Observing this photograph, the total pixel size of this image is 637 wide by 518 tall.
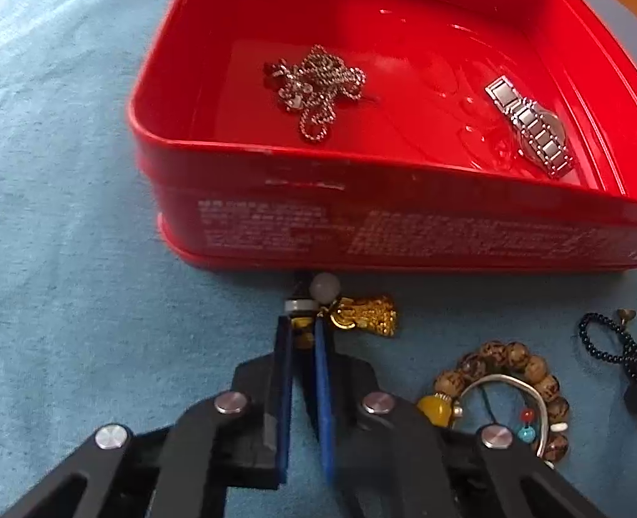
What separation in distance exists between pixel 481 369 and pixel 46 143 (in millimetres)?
205

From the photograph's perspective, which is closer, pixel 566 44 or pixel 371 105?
pixel 371 105

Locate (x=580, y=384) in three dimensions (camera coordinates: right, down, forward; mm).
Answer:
(123, 60, 143)

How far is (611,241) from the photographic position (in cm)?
12.4

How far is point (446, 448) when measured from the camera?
0.068 m

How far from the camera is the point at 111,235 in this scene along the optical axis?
0.128 meters

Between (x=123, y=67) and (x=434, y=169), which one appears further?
(x=123, y=67)

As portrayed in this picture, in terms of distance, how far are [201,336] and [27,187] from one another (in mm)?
101

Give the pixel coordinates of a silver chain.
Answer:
(316,86)

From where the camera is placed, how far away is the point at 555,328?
0.493 ft

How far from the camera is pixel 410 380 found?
0.131m

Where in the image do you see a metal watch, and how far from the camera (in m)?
(529, 127), 0.176 m

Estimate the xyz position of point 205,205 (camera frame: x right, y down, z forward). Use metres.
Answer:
(-0.027, -0.013, 0.089)

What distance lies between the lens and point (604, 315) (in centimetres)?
16.0

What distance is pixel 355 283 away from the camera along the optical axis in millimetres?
141

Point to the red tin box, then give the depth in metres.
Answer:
[364,227], 0.102 metres

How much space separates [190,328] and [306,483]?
0.065 meters

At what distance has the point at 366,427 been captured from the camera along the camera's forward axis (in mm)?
73

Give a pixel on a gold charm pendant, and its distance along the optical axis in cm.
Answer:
(364, 318), 13.3 cm

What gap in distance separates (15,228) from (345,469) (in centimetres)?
14.7

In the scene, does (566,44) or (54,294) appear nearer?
(54,294)
